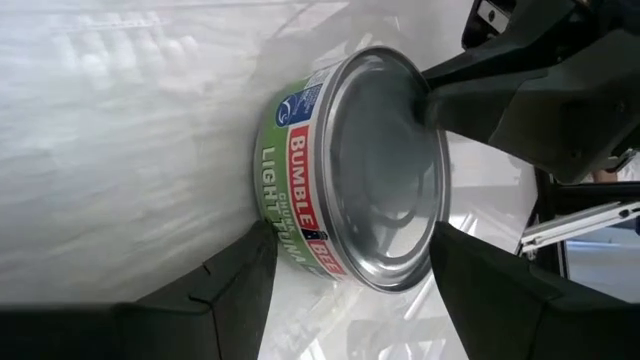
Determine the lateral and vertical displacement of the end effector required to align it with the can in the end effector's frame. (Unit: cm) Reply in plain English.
Move 0.1 cm to the left and 2.7 cm up.

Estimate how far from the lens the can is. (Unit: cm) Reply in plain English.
I'd estimate 10.3 cm.

